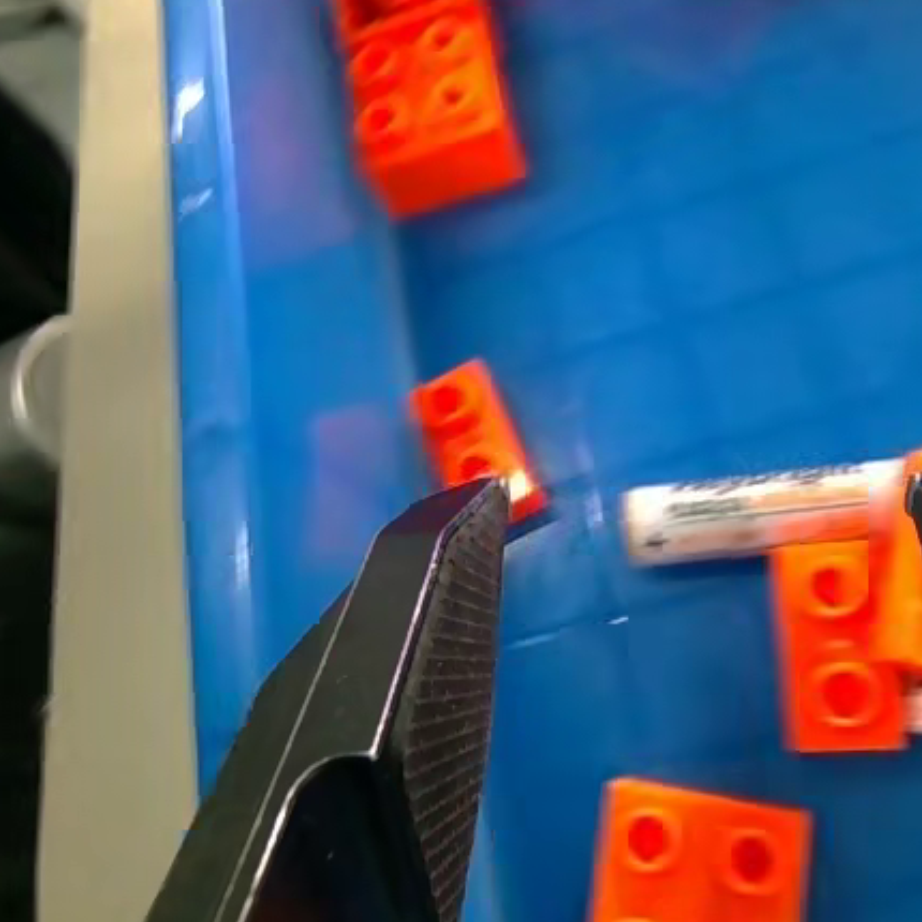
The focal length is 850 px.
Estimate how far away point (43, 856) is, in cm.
15.9
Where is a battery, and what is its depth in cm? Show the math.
Pixel: (725, 517)
Edges: (761, 475), (769, 547)
Span in the image = √((769 − 761)² + (547 − 475)²) = 72 px
True span ≈ 1.3 cm
Depth = focal length × true span ÷ span in the image = 850 × 1.3 ÷ 72 = 15.3 cm
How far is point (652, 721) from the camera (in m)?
0.145
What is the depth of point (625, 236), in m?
0.181
